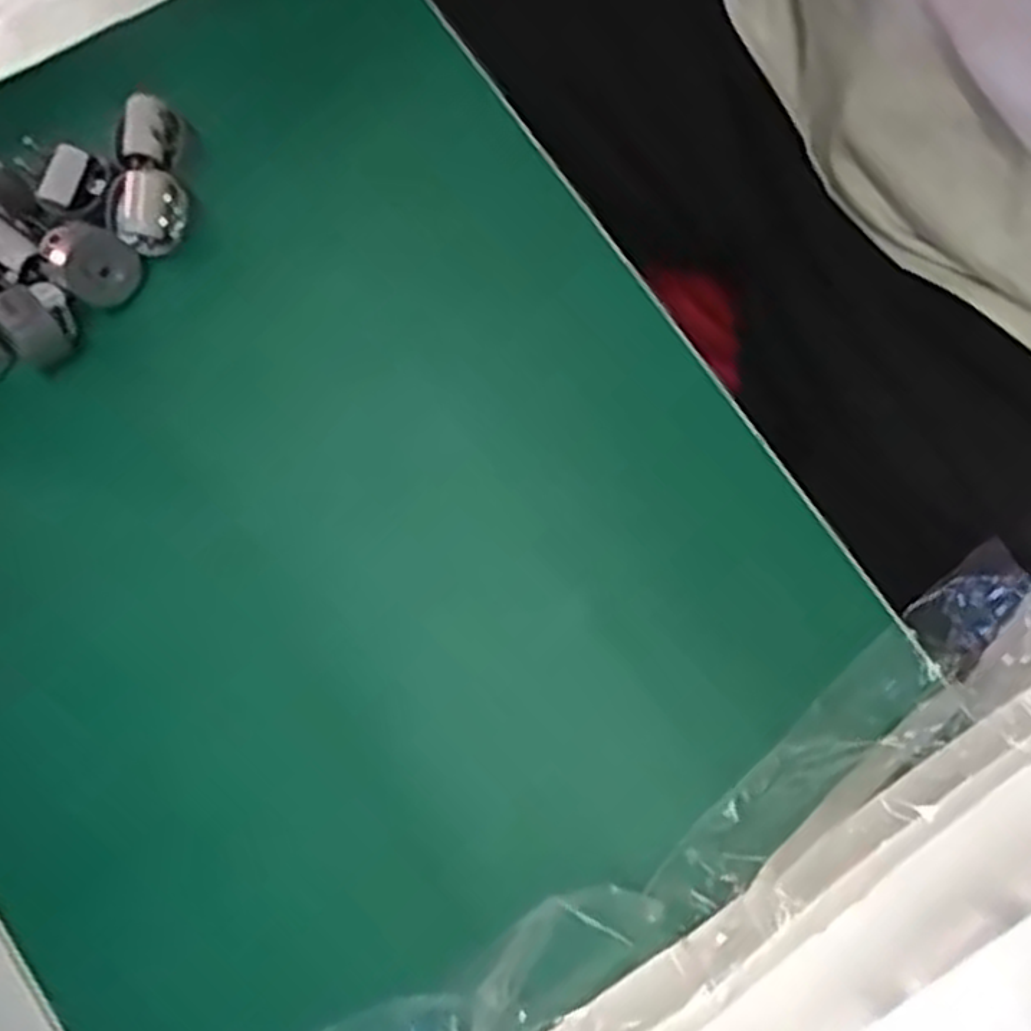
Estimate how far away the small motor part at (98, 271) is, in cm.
35.7
